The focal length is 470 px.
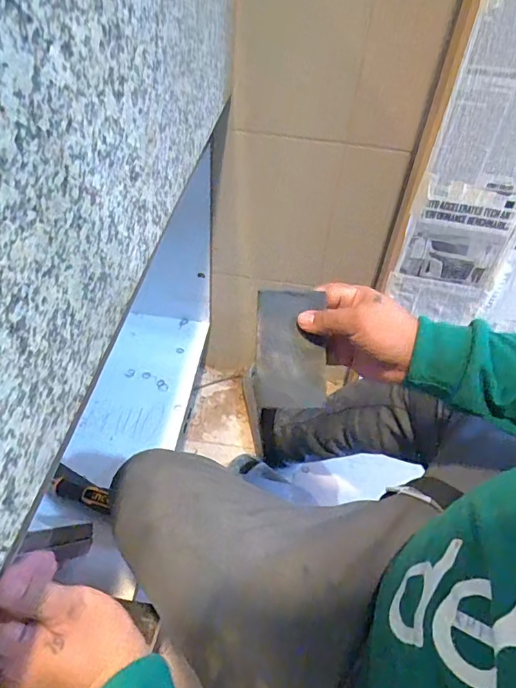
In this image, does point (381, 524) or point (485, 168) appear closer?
point (381, 524)

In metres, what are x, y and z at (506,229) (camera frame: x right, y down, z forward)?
(0.376, -0.172, 0.707)

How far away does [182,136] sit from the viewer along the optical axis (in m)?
0.46

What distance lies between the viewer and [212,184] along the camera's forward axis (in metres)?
0.84

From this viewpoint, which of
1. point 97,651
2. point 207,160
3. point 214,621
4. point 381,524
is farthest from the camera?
point 207,160

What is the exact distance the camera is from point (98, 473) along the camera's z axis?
78.3 cm

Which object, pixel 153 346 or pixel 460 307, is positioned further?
pixel 153 346

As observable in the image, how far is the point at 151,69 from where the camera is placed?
33.7 cm

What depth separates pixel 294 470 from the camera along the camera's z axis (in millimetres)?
961

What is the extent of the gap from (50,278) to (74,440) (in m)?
0.66

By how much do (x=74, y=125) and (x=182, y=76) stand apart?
0.24m

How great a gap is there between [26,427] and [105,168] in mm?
155

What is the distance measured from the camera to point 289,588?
38.9 centimetres

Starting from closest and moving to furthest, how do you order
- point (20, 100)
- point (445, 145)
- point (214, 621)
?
point (20, 100), point (214, 621), point (445, 145)

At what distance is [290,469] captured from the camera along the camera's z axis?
961mm

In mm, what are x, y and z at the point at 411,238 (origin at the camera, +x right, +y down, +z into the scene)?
(245, -168, 747)

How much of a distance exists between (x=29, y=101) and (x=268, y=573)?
373mm

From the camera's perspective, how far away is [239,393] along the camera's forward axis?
1108 mm

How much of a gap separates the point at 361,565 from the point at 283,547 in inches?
2.65

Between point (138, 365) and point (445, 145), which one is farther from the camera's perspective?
point (138, 365)

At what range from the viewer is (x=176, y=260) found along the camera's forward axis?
0.97m

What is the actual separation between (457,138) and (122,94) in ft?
1.65

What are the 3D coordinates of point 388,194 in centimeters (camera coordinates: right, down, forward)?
(25.6, -29.2, 91.6)
